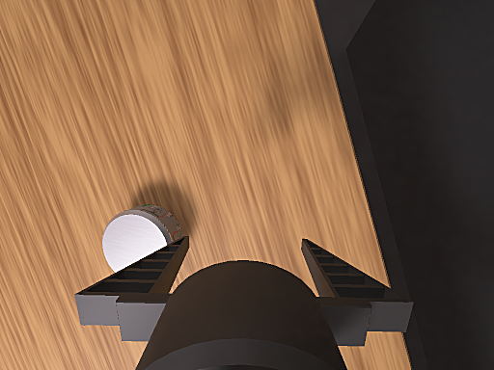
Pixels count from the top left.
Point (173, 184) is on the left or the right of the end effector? In the photo, point (173, 184) is found to the left of the gripper.
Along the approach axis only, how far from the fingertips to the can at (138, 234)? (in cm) Along where the gripper points, the separation between its tips and the can at (138, 234) is 6.3 centimeters.
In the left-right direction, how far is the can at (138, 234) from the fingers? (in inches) In the left-right direction, the can at (138, 234) is displaced from the claw by 4.5 inches left.
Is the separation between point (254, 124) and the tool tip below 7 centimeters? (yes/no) no
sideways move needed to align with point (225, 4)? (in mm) With respect to the gripper tips, the lateral displacement of point (225, 4) is 21 millimeters left.
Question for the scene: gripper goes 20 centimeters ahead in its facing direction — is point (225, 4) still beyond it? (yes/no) no
